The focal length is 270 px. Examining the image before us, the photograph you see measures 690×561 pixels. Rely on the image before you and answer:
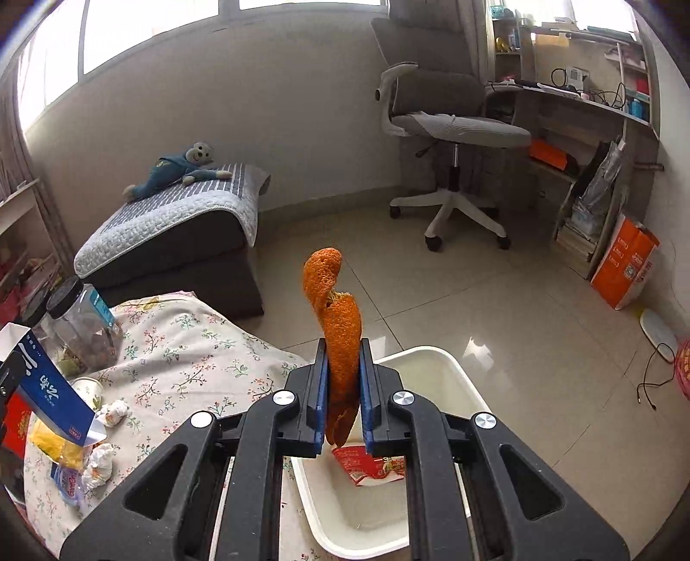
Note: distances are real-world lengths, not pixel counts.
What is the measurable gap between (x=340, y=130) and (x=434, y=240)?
26.23 inches

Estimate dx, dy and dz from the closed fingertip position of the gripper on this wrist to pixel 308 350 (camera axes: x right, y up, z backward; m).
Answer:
(-0.096, -0.138, -0.542)

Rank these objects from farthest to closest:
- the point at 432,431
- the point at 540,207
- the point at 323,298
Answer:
the point at 540,207 → the point at 323,298 → the point at 432,431

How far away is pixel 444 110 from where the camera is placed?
0.93 metres

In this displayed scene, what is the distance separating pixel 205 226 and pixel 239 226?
0.08 m

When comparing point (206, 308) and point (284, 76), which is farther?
point (284, 76)

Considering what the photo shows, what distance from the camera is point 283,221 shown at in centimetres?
126.4

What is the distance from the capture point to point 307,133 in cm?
105.8

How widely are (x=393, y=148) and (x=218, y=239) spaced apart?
3.343 ft

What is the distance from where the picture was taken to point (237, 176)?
73.4 cm

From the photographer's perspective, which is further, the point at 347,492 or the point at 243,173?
the point at 243,173

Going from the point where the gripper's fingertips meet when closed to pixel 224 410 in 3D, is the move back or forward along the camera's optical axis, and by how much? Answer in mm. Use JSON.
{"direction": "forward", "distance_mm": 147}

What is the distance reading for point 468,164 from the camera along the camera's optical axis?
116.9 cm

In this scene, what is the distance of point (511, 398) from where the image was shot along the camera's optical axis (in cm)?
49.5

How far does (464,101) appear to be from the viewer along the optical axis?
35.86 inches

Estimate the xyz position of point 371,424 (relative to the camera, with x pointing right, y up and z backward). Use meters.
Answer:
(0.008, -0.041, -0.069)

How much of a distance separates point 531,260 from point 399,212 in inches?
25.25

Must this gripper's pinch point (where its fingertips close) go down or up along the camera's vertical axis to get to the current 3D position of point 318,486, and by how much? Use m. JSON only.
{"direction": "down", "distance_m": 0.217}

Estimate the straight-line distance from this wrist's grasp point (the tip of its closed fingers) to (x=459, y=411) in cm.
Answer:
26.0

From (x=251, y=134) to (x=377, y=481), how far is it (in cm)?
124.6

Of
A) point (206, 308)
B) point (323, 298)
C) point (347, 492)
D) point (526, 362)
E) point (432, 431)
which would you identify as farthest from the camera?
point (526, 362)

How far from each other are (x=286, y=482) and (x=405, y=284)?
70.8 cm

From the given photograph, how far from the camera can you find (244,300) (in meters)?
0.72

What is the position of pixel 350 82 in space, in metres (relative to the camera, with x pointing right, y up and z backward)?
(0.023, 0.906, -0.960)

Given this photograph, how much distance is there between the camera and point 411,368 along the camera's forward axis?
1.106 feet

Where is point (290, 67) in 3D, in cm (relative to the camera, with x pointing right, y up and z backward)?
(-23.4, 91.7, -84.7)
